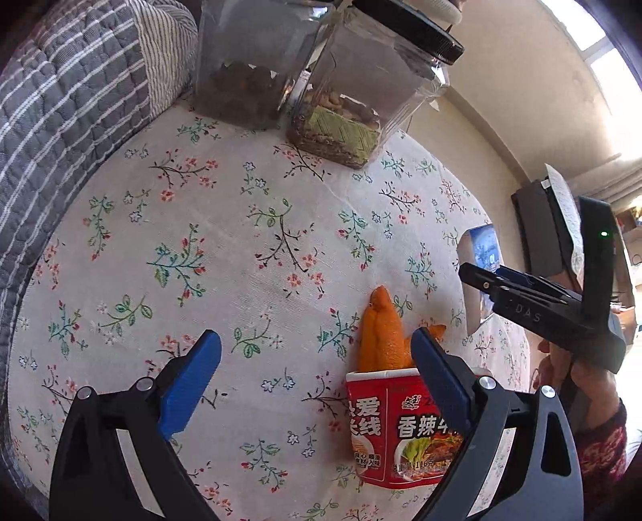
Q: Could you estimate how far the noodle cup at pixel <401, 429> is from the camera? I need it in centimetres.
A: approximately 12.0 centimeters
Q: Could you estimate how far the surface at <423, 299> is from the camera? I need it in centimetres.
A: approximately 22.1 centimeters
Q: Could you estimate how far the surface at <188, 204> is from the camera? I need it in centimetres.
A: approximately 16.1 centimeters
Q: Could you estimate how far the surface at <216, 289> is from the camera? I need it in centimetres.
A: approximately 15.6 centimeters
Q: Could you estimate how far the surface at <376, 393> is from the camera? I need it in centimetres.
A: approximately 14.0 centimeters
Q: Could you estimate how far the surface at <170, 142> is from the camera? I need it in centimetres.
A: approximately 16.5 centimeters
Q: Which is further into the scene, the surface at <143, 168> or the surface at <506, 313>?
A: the surface at <143, 168>
